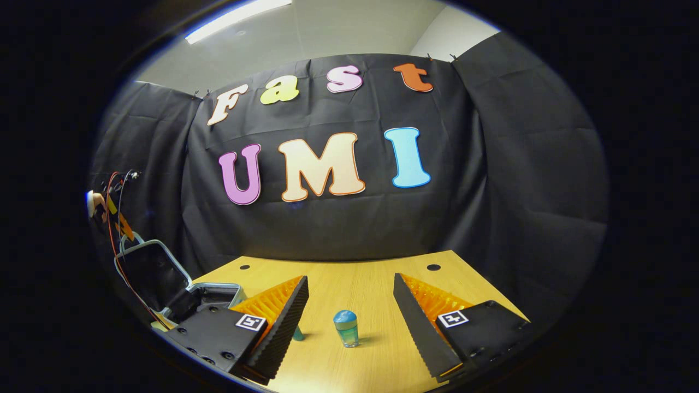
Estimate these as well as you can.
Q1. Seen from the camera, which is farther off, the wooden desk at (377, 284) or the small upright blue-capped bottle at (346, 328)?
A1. The wooden desk

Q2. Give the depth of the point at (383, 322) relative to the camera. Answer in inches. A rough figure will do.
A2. Around 14 in

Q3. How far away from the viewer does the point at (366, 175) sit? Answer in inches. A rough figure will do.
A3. Around 31 in

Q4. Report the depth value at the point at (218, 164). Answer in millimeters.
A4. Around 820 mm

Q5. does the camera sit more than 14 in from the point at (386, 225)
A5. Yes

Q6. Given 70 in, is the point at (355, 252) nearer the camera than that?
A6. Yes

